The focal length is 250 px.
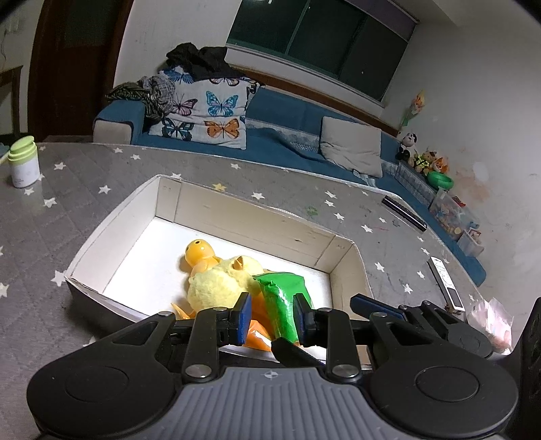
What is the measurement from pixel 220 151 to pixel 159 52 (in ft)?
3.211

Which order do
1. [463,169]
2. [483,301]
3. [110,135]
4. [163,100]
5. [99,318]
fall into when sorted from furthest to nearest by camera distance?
1. [463,169]
2. [163,100]
3. [110,135]
4. [483,301]
5. [99,318]

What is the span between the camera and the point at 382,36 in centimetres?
202.1

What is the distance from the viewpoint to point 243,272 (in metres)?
0.216

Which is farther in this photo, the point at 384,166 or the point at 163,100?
the point at 384,166

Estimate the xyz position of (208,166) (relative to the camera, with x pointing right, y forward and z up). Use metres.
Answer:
(-0.135, 0.497, 0.148)

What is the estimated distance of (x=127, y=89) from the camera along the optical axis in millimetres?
1036

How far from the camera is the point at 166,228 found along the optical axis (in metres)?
0.319

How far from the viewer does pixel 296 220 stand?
0.318 metres

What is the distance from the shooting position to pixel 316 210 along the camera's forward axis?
1.662ft

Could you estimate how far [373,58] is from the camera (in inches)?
87.41

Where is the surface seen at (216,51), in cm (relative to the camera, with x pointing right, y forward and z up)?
(-37.3, 129.0, 122.5)

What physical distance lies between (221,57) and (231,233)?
1580mm

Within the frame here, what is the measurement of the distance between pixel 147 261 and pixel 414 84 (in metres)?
3.089

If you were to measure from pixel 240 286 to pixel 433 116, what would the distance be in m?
2.722

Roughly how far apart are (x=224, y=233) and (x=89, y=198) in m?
0.227

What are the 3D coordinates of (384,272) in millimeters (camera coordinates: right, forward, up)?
(203, 423, -63)

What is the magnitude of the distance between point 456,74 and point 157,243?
2.885 m

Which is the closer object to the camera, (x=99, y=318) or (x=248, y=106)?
(x=99, y=318)

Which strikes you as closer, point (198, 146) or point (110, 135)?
point (110, 135)

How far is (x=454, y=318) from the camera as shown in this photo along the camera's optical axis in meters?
0.159

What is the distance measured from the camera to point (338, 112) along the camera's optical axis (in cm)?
198.2

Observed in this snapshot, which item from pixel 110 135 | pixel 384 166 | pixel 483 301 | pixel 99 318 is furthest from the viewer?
pixel 384 166
